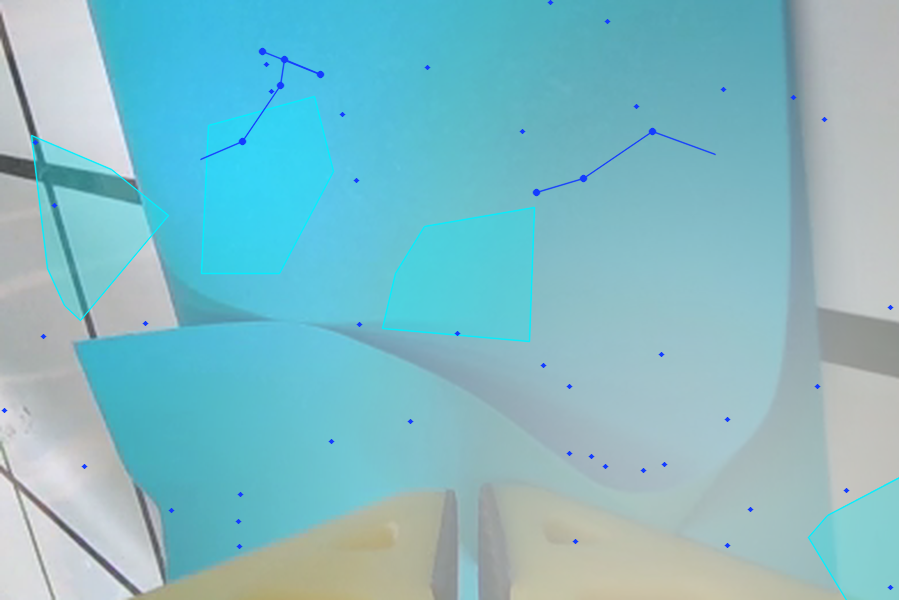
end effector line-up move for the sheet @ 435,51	left: 0 centimetres; up: 5 centimetres
